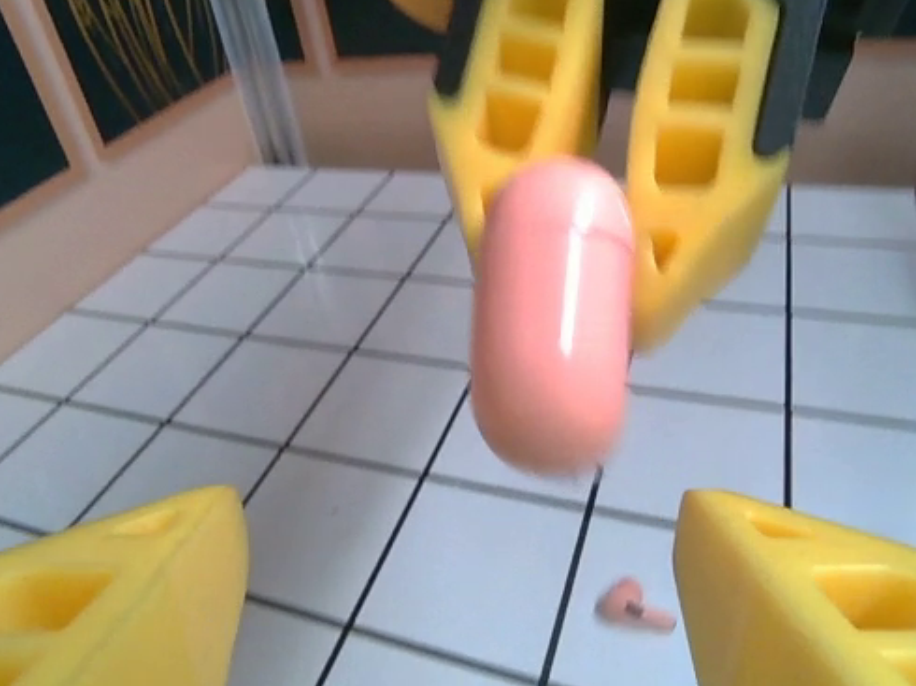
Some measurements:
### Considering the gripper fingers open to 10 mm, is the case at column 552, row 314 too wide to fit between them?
Yes

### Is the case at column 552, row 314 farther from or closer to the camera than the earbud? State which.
Closer

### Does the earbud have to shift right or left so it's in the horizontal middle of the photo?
Left

